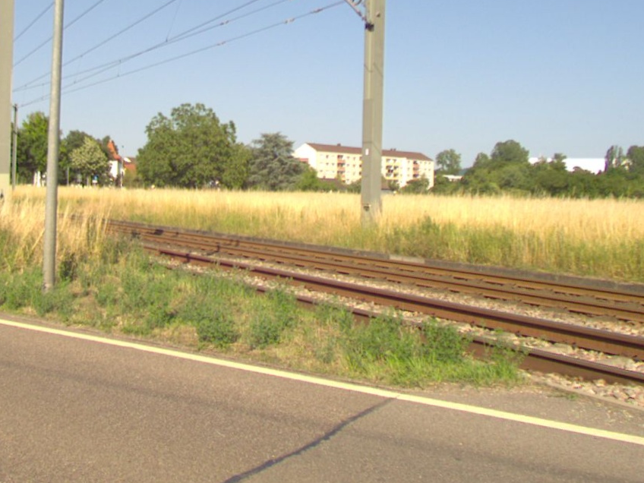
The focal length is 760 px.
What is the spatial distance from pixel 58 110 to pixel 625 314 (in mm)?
7183

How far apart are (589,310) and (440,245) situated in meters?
5.78

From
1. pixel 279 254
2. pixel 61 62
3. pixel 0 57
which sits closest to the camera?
pixel 61 62

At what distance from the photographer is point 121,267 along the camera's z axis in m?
10.2

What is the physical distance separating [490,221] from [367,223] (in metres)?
3.96

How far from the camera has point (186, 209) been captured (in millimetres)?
25829

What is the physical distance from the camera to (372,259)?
52.0 ft

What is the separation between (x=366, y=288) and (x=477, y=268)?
472 centimetres

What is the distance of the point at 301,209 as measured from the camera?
21450 millimetres

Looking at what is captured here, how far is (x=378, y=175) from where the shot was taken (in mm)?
18913

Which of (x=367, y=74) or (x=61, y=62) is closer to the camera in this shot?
(x=61, y=62)

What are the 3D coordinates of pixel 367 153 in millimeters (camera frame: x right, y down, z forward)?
(1070, -2068, 18848)

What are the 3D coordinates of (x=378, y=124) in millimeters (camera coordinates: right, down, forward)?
(1317, -2753, 18861)

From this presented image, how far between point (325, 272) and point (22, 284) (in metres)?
6.30

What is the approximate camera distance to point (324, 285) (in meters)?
11.6

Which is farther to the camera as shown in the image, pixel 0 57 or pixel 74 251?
pixel 0 57

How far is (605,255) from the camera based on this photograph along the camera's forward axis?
13442mm

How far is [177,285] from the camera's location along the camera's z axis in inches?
346

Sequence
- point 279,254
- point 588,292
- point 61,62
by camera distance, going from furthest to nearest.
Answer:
1. point 279,254
2. point 588,292
3. point 61,62

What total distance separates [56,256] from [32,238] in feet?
2.13

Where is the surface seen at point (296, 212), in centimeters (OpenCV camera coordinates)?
(-72, -77, 2114)

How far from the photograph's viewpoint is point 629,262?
13125 mm

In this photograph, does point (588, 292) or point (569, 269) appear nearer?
point (588, 292)
